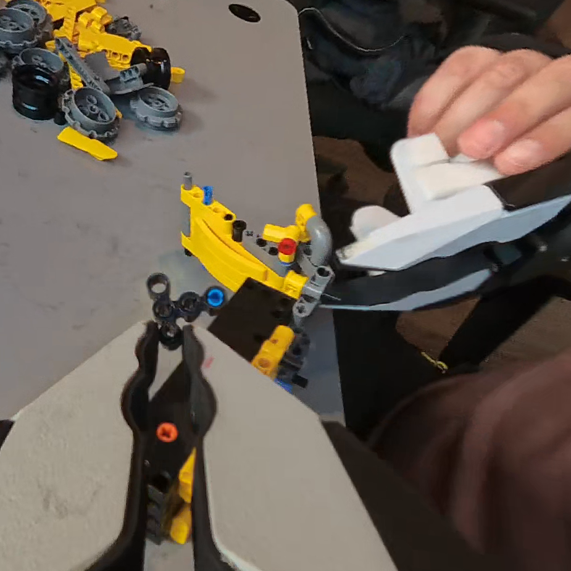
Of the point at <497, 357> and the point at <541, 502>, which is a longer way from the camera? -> The point at <497, 357>
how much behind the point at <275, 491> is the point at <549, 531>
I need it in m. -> About 0.205 m
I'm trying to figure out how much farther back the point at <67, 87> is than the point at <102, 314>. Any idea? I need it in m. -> About 0.110 m
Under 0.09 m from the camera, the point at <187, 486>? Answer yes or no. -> No
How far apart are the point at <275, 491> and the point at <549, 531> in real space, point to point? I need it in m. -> About 0.266 m
